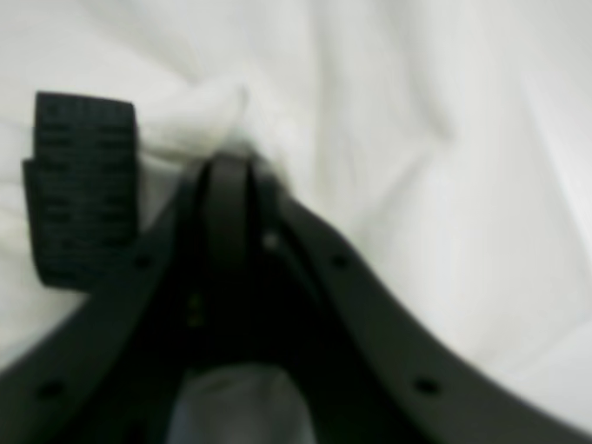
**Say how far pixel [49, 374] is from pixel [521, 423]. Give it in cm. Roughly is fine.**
I get 6cm.

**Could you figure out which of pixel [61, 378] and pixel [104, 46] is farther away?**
My answer is pixel [104, 46].

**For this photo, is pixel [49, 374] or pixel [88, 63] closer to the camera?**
That's pixel [49, 374].

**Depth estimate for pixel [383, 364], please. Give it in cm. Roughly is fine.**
I'd estimate 6cm.

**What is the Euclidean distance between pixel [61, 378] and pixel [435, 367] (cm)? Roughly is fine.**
Around 5cm, point to point.

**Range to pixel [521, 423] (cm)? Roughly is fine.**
About 6cm from the camera.

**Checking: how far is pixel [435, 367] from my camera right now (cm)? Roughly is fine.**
Approximately 6cm.

